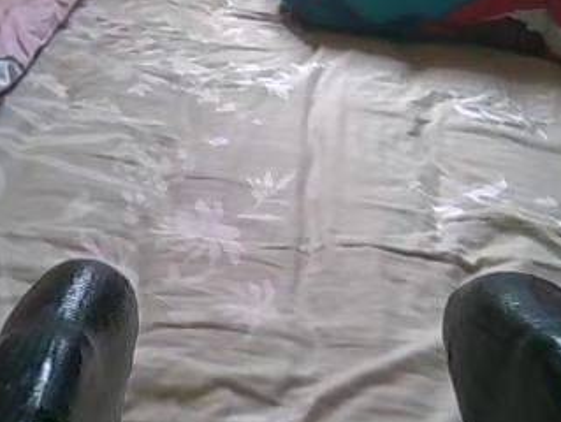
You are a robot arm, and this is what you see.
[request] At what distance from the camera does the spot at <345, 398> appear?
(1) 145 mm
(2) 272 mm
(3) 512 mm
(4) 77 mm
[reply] 3
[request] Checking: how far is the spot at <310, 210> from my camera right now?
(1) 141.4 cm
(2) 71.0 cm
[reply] 2
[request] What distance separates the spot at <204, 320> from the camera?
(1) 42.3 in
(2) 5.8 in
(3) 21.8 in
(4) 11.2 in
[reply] 3
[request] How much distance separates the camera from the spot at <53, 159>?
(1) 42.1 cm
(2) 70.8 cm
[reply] 2
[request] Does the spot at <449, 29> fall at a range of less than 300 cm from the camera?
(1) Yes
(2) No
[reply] 1
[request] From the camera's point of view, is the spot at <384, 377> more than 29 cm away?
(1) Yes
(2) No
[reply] 1
